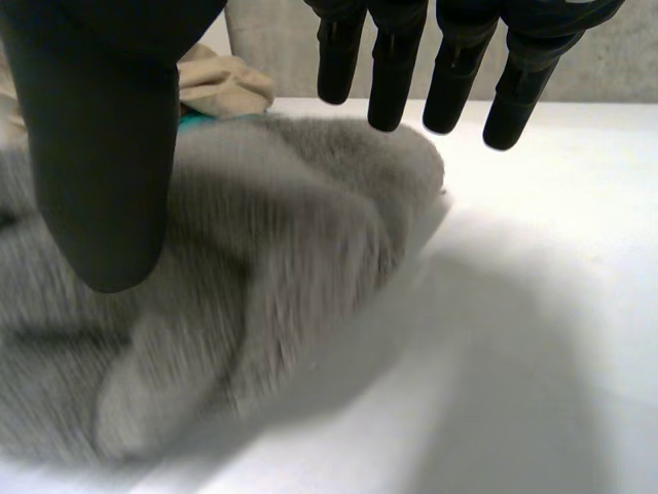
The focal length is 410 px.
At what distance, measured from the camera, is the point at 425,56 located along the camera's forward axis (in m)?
0.634

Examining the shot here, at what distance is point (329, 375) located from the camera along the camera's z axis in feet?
0.490

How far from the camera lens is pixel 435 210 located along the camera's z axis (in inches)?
9.97

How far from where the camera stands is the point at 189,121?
1.596 ft

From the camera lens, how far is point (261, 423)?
0.135 m

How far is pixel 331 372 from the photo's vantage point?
15.0cm
